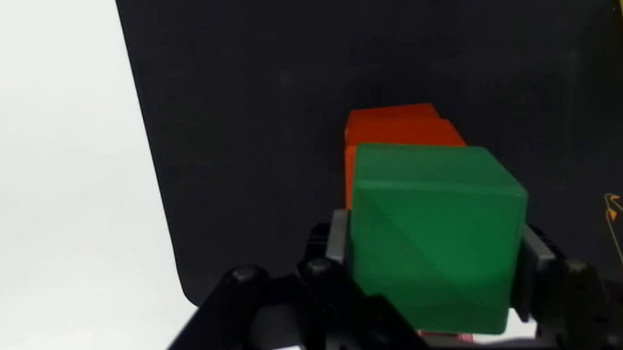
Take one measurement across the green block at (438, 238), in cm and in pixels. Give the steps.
Physical size ≈ 5.1 cm
Opposite edges: (350, 233), (521, 243)
Size in the image = √((521 − 350)² + (243 − 233)²) = 171 px
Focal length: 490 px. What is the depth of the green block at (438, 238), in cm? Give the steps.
Distance from the camera = focal length × physical size ÷ size in the image = 490 × 5.1 ÷ 171 = 14.6 cm
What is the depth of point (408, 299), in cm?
15.5
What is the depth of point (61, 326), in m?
0.397
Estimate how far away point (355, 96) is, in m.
0.302
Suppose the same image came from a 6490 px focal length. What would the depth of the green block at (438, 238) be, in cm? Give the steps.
Distance from the camera = focal length × physical size ÷ size in the image = 6490 × 5.1 ÷ 171 = 193.6 cm
